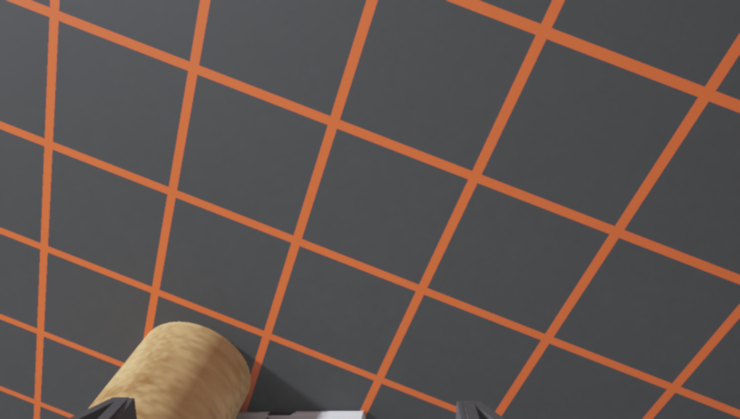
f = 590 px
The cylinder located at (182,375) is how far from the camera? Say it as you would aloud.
nineteen centimetres
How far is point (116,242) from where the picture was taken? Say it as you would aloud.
twenty centimetres
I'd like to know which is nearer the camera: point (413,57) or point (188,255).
point (413,57)
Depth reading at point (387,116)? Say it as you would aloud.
sixteen centimetres
